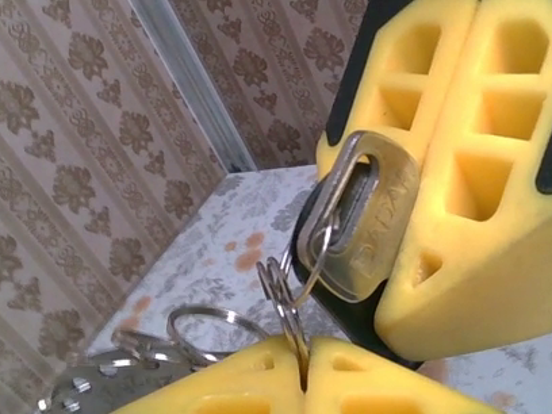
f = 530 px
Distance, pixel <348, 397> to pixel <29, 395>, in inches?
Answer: Best guess: 28.5 inches.
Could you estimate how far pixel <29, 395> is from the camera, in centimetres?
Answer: The camera is 68.6 centimetres from pixel <29, 395>.
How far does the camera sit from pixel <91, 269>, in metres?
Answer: Depth: 0.763 metres.
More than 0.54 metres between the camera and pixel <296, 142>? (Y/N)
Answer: Y
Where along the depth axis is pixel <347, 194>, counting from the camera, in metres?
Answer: Its depth is about 0.095 metres.
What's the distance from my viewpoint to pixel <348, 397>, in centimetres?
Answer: About 7.2 centimetres.
